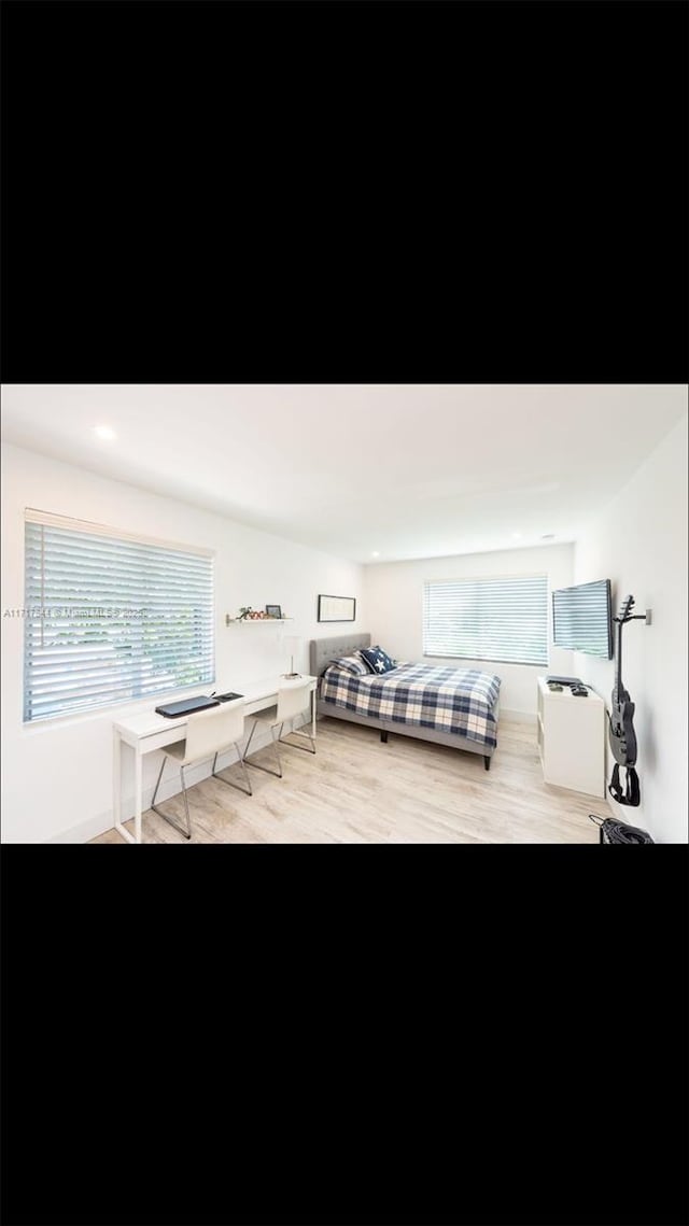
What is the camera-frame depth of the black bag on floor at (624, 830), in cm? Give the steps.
Edges: (588, 816), (653, 842)
Real span across the line of sight ≈ 33.1 cm
Span in pixels = √((653 − 588)² + (842 − 816)²) = 70 px
Focal length ≈ 340 px
Depth = focal length × real span / span in pixels = 340 × 33.1 / 70 = 160.8 cm
